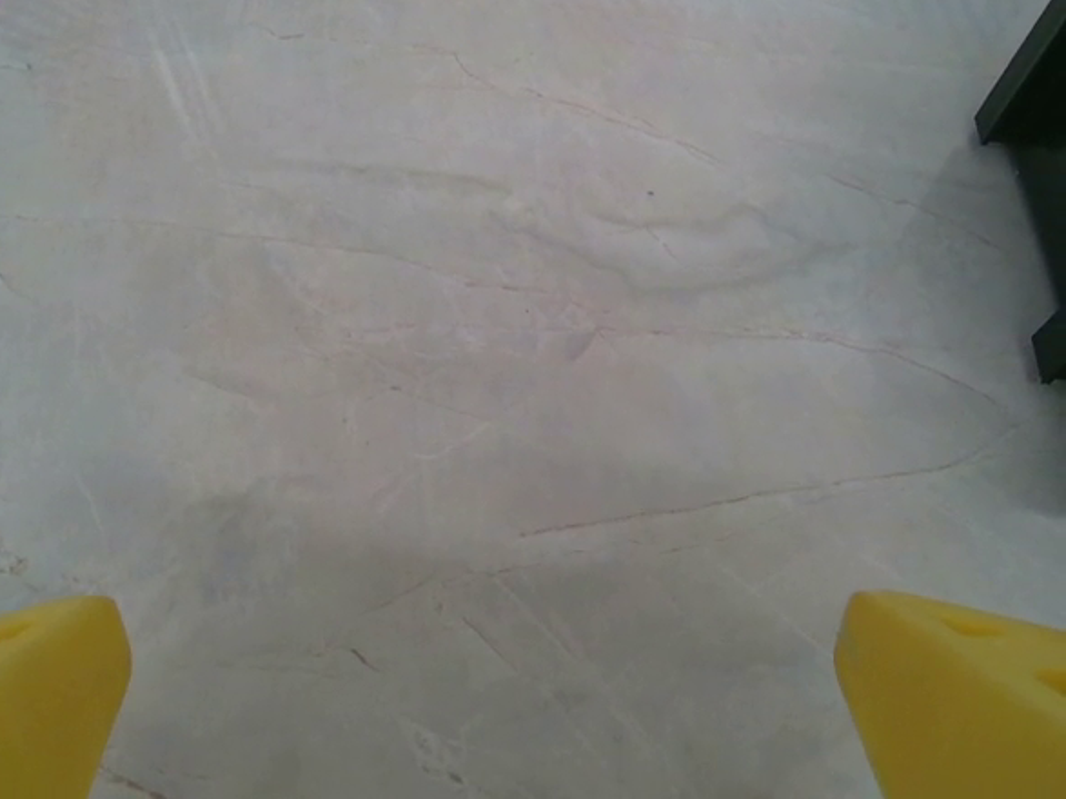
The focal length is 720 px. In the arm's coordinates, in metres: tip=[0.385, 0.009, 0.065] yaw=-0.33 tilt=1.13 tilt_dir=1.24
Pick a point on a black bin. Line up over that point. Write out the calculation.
Black bin: at (1030, 109)
Going straight down, the gripper lands at: (479, 719)
Gap right in the image: about 0.163 m
Gap up in the image: about 0.157 m
Image right, in the arm's axes = (cos(yaw), sin(yaw)) = (cos(-0.33), sin(-0.33)) = (0.946, -0.324)
Image up, in the arm's axes = (-sin(yaw), cos(yaw)) = (0.324, 0.946)
Move = gap right * image right + gap up * image up = 0.163 * (0.946, -0.324) + 0.157 * (0.324, 0.946) = (0.205, 0.096) m
Goal = tip + move = (0.385, 0.009) + (0.205, 0.096) = (0.590, 0.105) m
Distance to move = sqrt(0.205^2 + 0.096^2) = 0.226 m
Lined up before the move (within 0.02 m)? 0.226 >= 0.02, so no
